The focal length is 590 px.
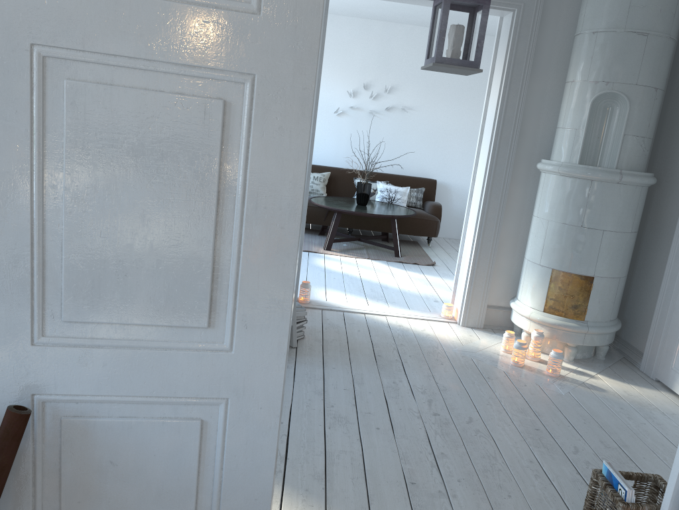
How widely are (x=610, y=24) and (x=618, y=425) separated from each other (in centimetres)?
244

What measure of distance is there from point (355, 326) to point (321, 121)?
179 inches

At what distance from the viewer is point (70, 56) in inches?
44.2

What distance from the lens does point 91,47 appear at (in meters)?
1.12

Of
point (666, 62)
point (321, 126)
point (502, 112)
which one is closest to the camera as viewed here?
point (666, 62)

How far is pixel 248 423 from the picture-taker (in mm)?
1382

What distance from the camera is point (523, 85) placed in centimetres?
419

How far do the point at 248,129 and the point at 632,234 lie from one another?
137 inches

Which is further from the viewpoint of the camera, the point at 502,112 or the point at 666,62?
the point at 502,112

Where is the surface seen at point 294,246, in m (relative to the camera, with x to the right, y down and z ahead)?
(-0.10, -0.04, 1.30)

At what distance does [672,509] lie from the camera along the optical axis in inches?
74.8

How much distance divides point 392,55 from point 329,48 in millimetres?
864

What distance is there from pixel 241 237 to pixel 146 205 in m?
0.21

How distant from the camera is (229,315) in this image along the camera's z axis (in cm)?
131

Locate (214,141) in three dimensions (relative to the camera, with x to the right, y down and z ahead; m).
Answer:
(-0.26, -0.26, 1.21)

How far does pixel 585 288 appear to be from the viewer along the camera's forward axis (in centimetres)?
396

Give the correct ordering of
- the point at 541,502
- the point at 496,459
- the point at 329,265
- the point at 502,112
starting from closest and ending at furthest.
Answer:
the point at 541,502, the point at 496,459, the point at 502,112, the point at 329,265

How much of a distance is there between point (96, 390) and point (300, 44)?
859mm

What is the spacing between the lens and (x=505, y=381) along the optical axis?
3.63m

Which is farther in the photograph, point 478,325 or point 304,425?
point 478,325

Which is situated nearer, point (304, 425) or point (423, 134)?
point (304, 425)

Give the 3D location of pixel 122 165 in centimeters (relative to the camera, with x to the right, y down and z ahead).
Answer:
(-44, -20, 119)

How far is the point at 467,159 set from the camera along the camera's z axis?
327 inches
